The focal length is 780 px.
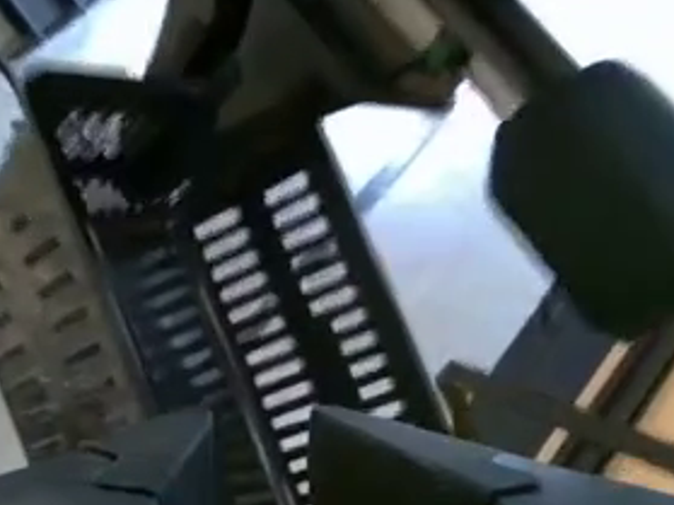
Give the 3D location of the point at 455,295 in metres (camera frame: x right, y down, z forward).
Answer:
(0.249, 0.098, 1.782)

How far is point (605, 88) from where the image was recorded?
0.441ft

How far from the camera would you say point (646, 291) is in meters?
0.130

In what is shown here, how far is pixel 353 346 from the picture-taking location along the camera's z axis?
260 mm

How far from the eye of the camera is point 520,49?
5.79 inches

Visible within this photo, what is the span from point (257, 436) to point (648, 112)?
0.561 feet

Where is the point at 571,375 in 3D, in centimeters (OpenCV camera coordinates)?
(14.5, 7.9, 52.4)

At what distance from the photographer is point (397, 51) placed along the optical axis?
0.156 metres

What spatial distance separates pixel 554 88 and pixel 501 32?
0.054 feet

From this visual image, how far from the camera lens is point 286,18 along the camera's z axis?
0.166 meters

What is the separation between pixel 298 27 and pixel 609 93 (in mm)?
63

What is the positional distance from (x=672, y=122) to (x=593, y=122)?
0.011 metres

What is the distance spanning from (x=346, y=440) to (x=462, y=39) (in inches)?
3.44

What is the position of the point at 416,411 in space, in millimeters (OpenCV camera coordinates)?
(25, 53, 263)

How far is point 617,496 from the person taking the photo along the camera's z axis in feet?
0.212

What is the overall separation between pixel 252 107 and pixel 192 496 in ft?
0.388

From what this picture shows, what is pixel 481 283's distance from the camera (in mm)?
1773

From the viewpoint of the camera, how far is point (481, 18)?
15.0 cm
